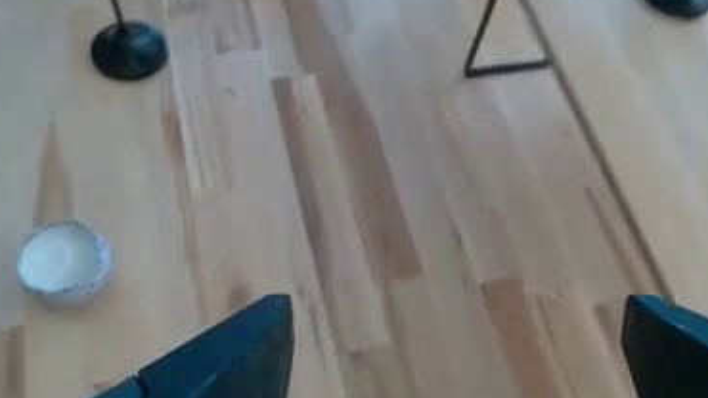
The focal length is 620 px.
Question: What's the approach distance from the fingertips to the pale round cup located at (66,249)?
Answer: Around 32.8 centimeters to go.

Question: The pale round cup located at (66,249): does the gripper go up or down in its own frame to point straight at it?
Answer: It's down in the gripper's frame.

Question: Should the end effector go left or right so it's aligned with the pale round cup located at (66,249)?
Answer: Left, as far as I can tell.

